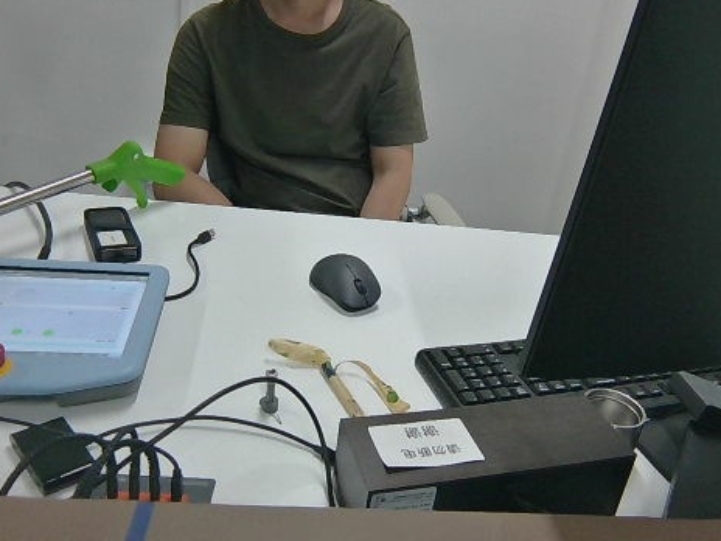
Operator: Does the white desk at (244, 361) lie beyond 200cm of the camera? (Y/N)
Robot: N
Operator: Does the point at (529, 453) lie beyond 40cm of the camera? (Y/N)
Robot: Y
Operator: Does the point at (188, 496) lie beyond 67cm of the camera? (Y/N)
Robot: N
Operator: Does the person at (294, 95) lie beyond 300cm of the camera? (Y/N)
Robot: N
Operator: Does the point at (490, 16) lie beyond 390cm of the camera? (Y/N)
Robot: N
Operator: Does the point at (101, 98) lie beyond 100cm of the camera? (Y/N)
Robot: Y
